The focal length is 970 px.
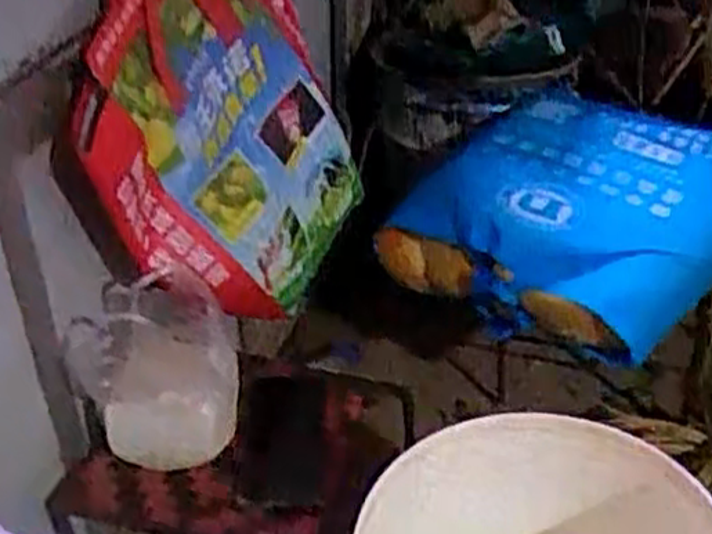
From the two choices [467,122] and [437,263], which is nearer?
[437,263]

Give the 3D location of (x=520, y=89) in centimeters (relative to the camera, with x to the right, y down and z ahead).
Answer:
(20.4, -22.0, 119.7)

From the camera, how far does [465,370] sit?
126.8 cm

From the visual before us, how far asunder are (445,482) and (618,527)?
0.144 metres

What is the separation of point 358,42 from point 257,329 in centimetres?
42.0

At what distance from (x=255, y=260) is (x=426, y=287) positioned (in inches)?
10.49

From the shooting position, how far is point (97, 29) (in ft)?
2.345

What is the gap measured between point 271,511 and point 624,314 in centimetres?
39.6

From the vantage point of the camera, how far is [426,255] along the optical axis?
1034mm

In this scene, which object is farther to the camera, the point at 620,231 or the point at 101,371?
the point at 620,231

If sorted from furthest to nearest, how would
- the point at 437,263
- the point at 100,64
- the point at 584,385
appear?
the point at 584,385 > the point at 437,263 > the point at 100,64

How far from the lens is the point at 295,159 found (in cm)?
90.7

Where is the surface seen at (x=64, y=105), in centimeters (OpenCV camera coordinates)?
(-20.9, -11.5, 69.9)

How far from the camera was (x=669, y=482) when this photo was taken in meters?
0.733

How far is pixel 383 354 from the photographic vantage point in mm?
1298

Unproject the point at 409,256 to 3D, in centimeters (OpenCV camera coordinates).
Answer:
(5.9, -1.1, 105.2)

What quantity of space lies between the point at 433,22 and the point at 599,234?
0.402 metres

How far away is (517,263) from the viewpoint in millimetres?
957

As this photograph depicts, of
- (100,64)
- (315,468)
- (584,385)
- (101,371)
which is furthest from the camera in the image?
(584,385)

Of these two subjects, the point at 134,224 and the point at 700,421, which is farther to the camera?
the point at 700,421

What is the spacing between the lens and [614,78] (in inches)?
50.55

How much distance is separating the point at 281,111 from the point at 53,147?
0.225 meters

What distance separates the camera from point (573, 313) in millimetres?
944
